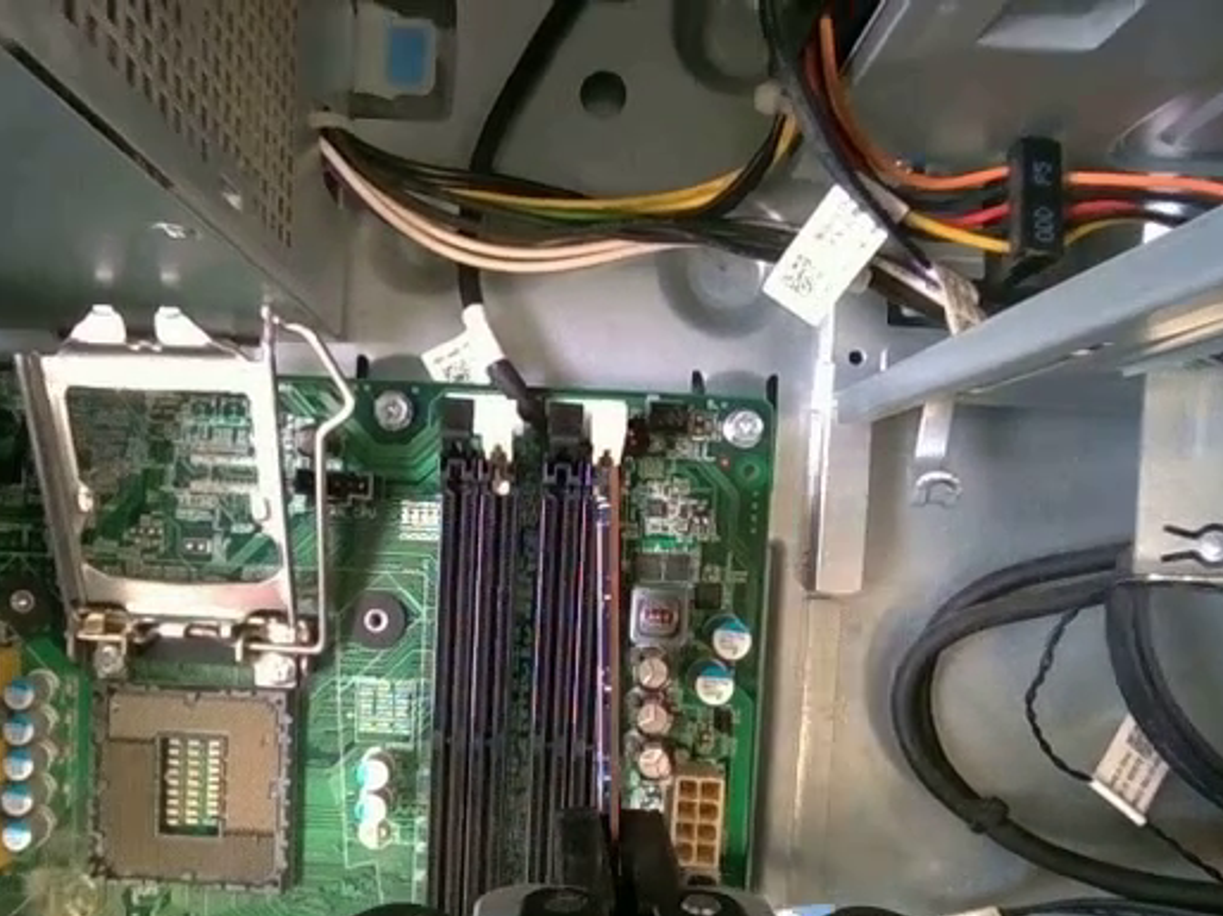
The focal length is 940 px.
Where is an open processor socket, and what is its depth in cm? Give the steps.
Location: (189, 786)
Endpoints: (99, 782), (286, 792)
Size in the image = √((286 - 99)² + (792 - 782)²) = 187 px
Actual size ≈ 4.0 cm
Depth = focal length × actual size / size in the image = 940 × 4.0 / 187 = 20.1 cm
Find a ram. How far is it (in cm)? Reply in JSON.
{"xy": [610, 645], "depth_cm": 18.1}
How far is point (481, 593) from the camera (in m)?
0.192
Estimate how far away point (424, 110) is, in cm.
20.0
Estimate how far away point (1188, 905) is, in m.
0.185
